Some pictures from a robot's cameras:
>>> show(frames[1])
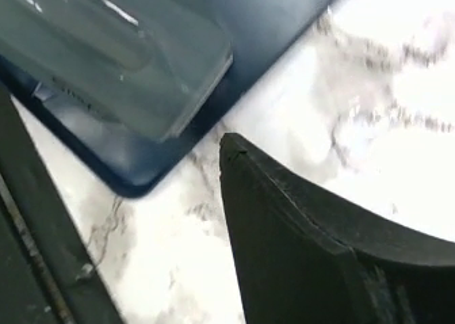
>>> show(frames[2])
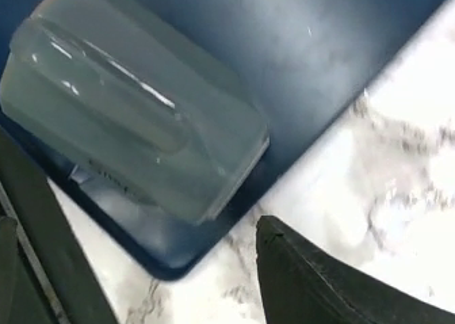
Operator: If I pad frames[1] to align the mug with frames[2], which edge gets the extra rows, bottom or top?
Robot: top
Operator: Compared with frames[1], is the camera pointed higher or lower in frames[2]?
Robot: higher
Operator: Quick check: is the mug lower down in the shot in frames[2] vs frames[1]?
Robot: yes
